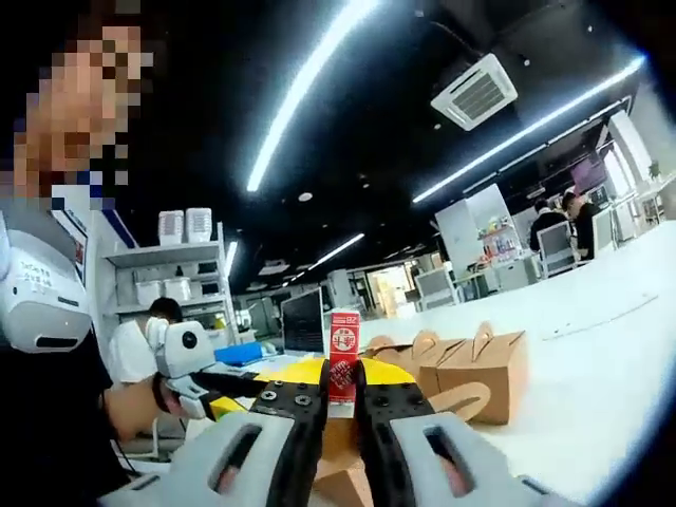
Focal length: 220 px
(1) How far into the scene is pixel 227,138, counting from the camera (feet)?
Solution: Roughly 6.0 feet
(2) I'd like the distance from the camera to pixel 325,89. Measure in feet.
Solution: Roughly 5.2 feet
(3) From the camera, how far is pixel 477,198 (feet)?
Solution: Roughly 11.1 feet
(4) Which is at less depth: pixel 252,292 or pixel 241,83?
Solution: Pixel 241,83
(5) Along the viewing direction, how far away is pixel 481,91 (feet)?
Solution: Roughly 4.8 feet
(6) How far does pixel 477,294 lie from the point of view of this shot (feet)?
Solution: Roughly 12.2 feet
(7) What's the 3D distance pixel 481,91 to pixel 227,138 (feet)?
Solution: Roughly 8.7 feet
